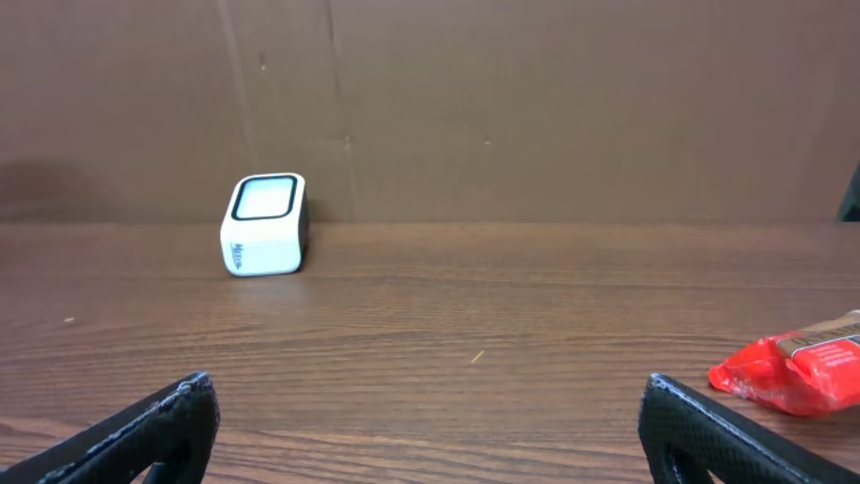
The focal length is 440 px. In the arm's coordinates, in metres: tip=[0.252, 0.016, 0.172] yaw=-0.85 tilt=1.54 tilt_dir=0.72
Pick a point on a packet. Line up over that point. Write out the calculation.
Packet: at (793, 371)
Where the gripper would land: below the picture
Offset right in the picture ≈ 0.230 m
Offset up in the picture ≈ 0.143 m
Picture right, in the arm's axes = (cos(yaw), sin(yaw)) = (cos(-0.85), sin(-0.85)) = (0.660, -0.751)
Picture up, in the arm's axes = (-sin(yaw), cos(yaw)) = (0.751, 0.660)
Move = offset right · picture right + offset up · picture up = 0.230 · (0.660, -0.751) + 0.143 · (0.751, 0.660) = (0.259, -0.078) m
Target = tip + move = (0.252, 0.016) + (0.259, -0.078) = (0.511, -0.062) m
Distance to move = √(0.259² + (-0.078)²) = 0.270 m
Lined up before moving (within 0.02 m)? 0.270 ≥ 0.02, so no
